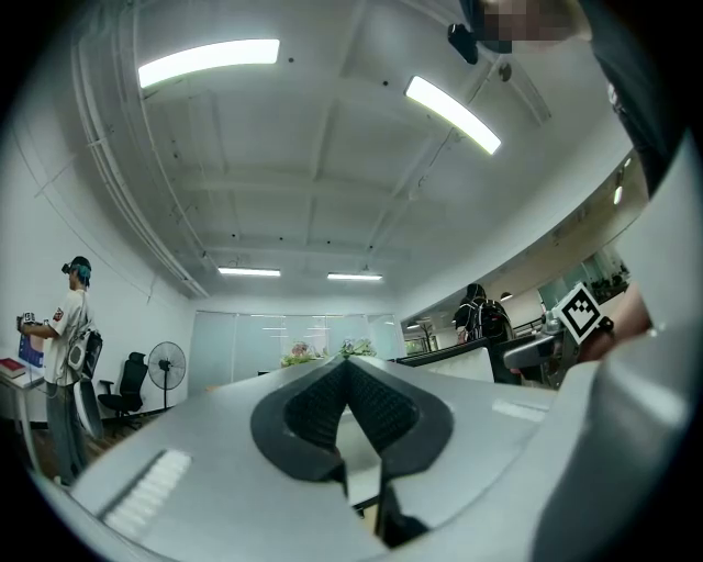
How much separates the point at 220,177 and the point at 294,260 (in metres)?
2.564

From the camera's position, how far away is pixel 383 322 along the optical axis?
4.961 m

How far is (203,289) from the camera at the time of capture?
10.845ft

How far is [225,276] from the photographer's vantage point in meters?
3.923

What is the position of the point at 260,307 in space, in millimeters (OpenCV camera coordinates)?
(-2354, 754, 3985)

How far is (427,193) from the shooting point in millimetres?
2916

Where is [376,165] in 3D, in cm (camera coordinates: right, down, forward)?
(42.0, -191.6, 244.7)

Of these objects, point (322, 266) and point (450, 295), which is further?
point (322, 266)

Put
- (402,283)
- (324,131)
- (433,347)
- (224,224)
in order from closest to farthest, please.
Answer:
(324,131), (224,224), (433,347), (402,283)

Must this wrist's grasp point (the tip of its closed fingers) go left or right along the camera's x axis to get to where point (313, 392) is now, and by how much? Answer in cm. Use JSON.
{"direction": "left", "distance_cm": 2.7}

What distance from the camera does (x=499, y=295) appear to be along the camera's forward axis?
3.347 meters

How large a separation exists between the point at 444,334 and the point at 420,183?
4.415m

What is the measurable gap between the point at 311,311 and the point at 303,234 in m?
2.075

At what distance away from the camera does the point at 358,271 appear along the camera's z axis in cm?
500.3

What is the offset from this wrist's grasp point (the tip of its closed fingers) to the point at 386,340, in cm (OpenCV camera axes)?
(102.7, 178.3, 458.0)

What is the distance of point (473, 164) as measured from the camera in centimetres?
223.1

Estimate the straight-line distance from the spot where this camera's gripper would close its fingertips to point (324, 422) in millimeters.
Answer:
49

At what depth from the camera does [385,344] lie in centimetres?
463.4

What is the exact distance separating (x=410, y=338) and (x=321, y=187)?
191.52 inches

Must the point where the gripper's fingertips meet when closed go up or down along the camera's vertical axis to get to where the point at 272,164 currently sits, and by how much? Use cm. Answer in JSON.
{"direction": "up", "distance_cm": 188.6}

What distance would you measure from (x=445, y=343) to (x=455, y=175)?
440.0 cm

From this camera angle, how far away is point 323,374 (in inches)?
3.34

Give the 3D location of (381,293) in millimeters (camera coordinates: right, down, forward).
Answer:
(1015, 485, 5437)

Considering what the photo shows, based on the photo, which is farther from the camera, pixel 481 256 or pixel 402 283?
pixel 402 283

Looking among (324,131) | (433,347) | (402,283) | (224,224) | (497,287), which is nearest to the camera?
(324,131)

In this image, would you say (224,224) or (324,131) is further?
(224,224)

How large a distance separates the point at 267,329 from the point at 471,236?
5.554m
